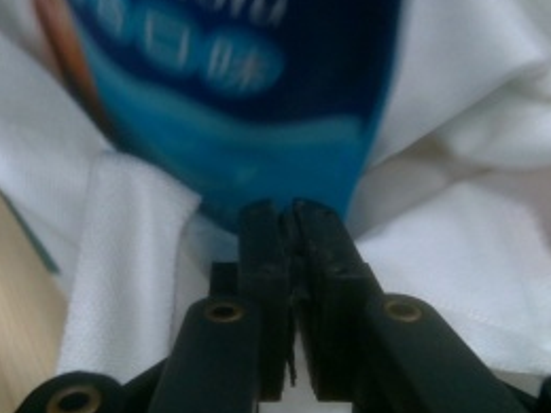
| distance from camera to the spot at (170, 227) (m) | 0.125 |
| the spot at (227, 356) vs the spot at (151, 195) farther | spot at (151, 195) |
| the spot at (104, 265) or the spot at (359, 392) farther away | spot at (104, 265) |
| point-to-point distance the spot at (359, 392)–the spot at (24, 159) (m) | 0.140 |
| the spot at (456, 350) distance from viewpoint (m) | 0.063 |
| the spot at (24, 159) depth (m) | 0.158 |
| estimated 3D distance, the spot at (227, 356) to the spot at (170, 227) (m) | 0.071 |
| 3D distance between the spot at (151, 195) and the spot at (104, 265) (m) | 0.025 |
